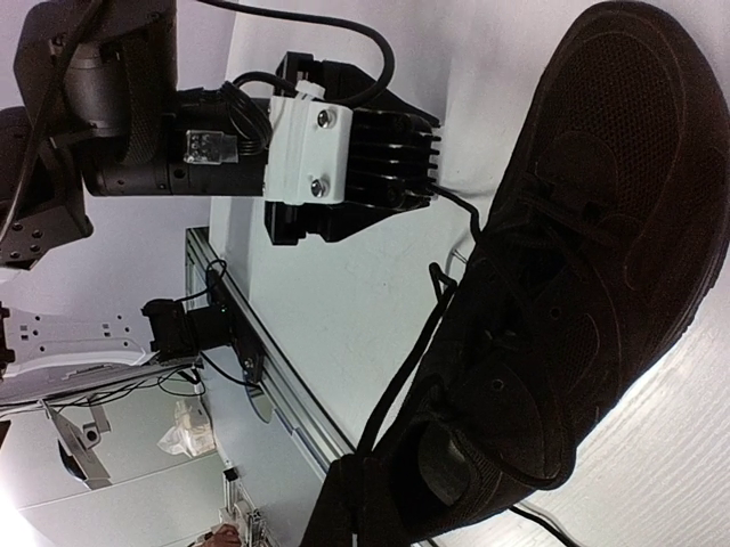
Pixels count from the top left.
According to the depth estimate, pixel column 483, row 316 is 133 millimetres from the camera.
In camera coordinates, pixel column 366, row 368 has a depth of 345 millimetres.
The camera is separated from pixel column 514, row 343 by 121 millimetres.
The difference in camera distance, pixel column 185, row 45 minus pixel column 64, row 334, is 108 millimetres.
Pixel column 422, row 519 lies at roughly 169 millimetres from the camera.
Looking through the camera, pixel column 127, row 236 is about 579 millimetres away.
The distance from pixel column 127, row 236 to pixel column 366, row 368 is 480 millimetres.
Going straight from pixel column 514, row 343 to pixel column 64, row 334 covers 431 millimetres.
